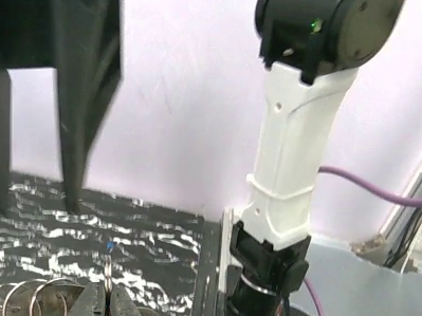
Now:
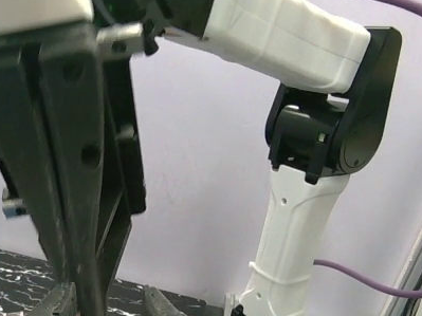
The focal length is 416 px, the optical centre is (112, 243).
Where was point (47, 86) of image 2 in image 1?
moved
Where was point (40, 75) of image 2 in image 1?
moved
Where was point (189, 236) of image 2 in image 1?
[188, 146]
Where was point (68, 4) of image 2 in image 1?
out of view
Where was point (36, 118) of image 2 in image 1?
moved
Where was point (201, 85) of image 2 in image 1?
out of view
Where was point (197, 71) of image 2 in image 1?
out of view
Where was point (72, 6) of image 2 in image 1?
out of view
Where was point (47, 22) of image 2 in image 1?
out of view
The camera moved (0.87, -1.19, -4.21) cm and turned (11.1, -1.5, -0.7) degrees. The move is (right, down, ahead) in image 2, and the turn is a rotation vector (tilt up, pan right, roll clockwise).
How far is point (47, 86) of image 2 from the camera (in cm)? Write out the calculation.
Match in image 1: it moved, so can't triangulate
Depth ≈ 15.5 cm
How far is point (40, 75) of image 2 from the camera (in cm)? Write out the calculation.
Match in image 1: it moved, so can't triangulate
Depth ≈ 15.6 cm
